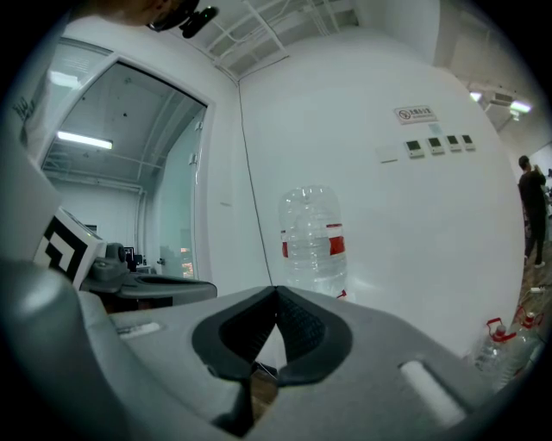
Between pixel [256, 302] and pixel [212, 164], the one closer to the camera is pixel [256, 302].
The estimated distance from pixel [252, 264] to pixel [298, 161] is 73.3cm.
Checking pixel [293, 159] against pixel [172, 180], the one with less depth is pixel [293, 159].
